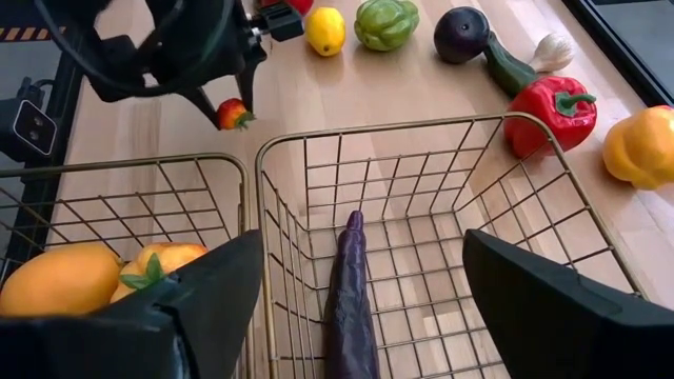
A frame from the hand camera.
the tomato at column 233, row 114_width: 3.4 cm
